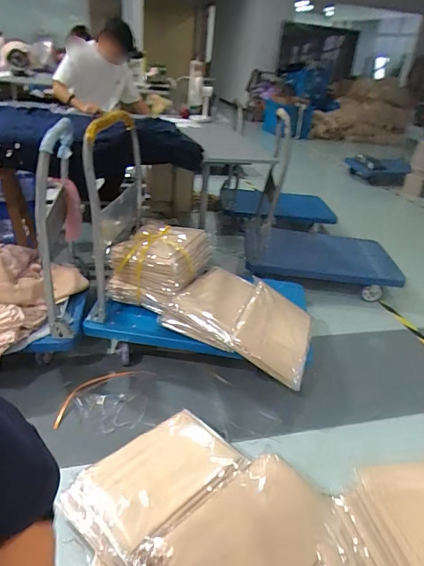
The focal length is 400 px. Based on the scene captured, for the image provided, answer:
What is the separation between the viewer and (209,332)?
4.610ft

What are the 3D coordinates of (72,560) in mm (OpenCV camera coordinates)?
(-327, 651, 940)

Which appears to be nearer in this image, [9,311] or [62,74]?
[9,311]

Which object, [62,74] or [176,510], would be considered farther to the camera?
[62,74]

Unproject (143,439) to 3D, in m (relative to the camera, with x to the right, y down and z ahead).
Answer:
(-0.188, 0.434, 1.108)

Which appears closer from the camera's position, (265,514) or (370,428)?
(265,514)

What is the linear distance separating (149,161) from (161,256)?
0.42 metres

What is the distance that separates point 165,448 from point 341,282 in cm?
135.8

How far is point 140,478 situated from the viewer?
3.326 feet

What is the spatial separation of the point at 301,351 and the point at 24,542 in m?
1.19

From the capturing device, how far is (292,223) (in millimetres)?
2800

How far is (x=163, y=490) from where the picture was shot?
0.99 metres

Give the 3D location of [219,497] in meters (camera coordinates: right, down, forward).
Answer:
(0.019, 0.515, 0.959)

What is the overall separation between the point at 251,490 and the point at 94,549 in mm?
394

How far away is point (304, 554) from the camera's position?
33.10 inches

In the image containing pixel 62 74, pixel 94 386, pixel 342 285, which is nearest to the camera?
pixel 94 386

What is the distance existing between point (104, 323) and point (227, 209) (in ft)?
5.26

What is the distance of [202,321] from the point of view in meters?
1.42

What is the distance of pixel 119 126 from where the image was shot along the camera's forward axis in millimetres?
1446

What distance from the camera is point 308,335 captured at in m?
1.45

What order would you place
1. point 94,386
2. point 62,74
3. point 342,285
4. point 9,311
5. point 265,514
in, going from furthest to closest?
point 62,74
point 342,285
point 94,386
point 9,311
point 265,514

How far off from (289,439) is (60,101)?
197.6cm

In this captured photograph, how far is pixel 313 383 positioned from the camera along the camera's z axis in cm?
160.9
